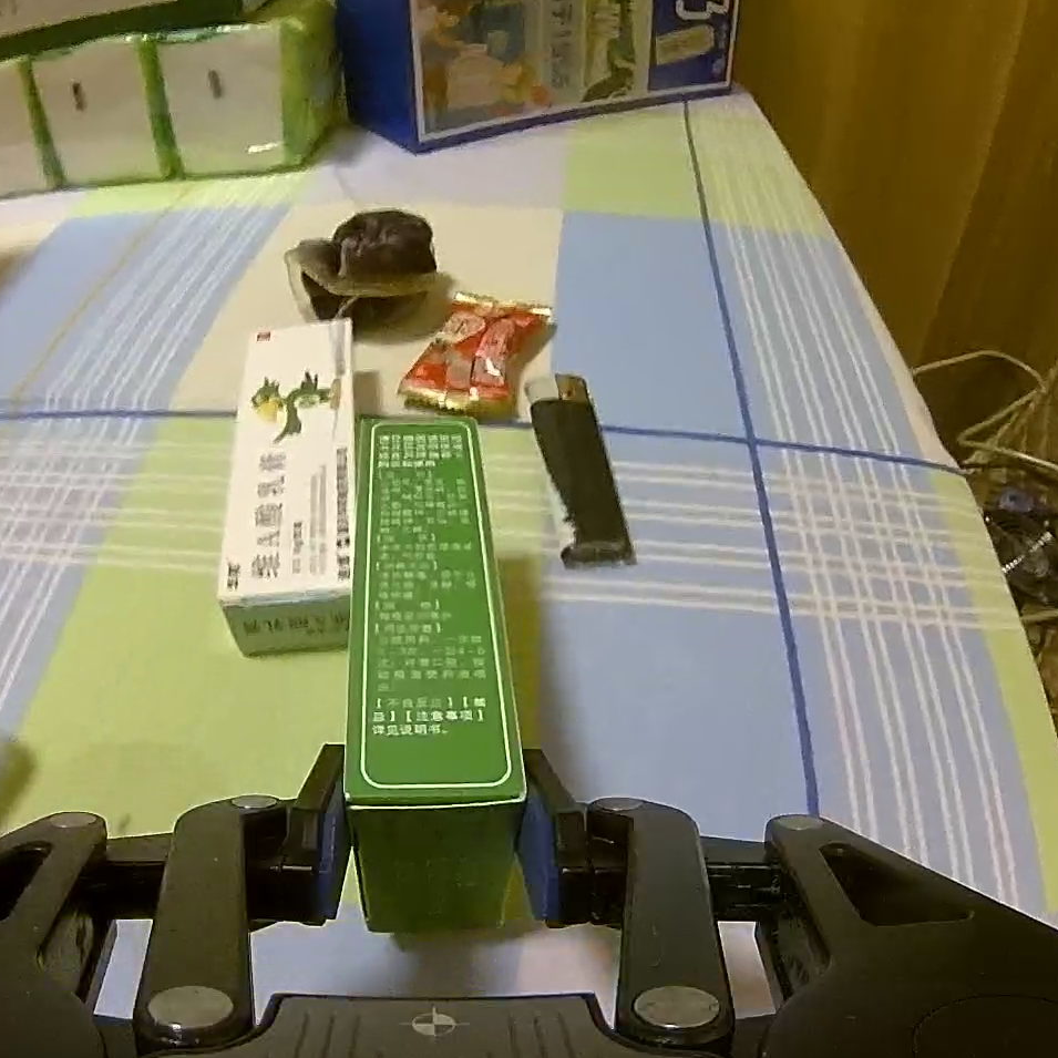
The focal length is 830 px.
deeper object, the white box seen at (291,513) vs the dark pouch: The dark pouch.
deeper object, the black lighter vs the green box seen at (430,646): The black lighter.
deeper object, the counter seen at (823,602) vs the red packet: The red packet.
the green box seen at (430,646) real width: 2.6 cm.
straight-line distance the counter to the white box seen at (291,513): 17.0 cm.
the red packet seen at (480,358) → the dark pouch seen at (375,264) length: 6.1 cm.
